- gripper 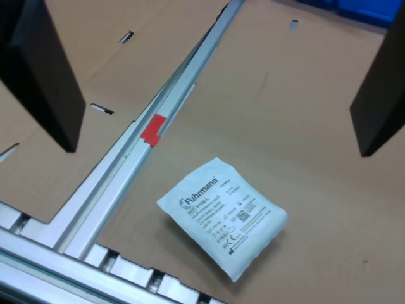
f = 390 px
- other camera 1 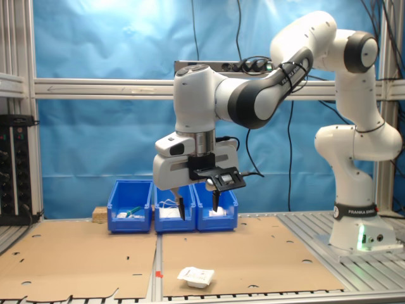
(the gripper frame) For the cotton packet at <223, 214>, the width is 8.6 cm.
